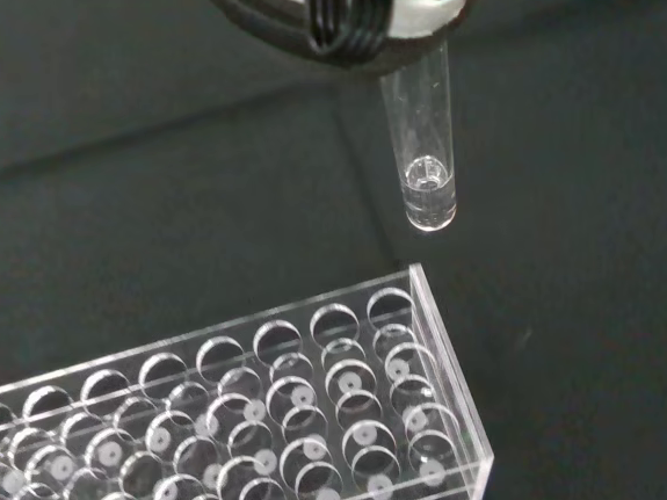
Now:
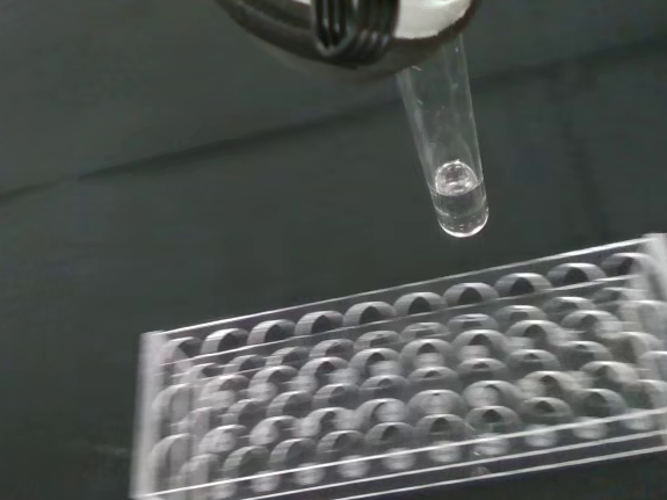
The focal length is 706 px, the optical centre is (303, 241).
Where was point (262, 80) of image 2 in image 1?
[35, 107]
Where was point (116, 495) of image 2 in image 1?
out of view
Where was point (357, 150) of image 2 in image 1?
[138, 182]
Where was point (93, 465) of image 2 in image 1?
out of view
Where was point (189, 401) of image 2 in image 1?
out of view
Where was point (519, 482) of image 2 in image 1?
out of view
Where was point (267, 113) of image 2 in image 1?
[38, 144]
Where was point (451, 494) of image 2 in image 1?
out of view
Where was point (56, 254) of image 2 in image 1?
out of view
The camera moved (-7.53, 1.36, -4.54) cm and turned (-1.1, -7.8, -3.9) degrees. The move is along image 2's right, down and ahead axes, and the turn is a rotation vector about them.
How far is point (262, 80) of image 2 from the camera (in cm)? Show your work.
Same point in image 1: (35, 107)
Lens distortion: small
Without the rotation = (35, 107) rotated by (1.1, 7.8, 3.9) degrees = (149, 84)
Disparity in x = 149 - 262 = -113 px
Pixels from centre = 149 - 303 = -154 px
Depth = (focal length * move right - pixels from centre * move ahead) / disparity = (706 * (-7.53) - (-154) * (-4.54)) / (-113) = (-5316.18 - 699.16) / (-113) = -6015.34 / (-113) = 53.2 cm
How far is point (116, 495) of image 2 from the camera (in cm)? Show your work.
Same point in image 1: out of view, so can't triangulate
Depth ~ 39.8 cm
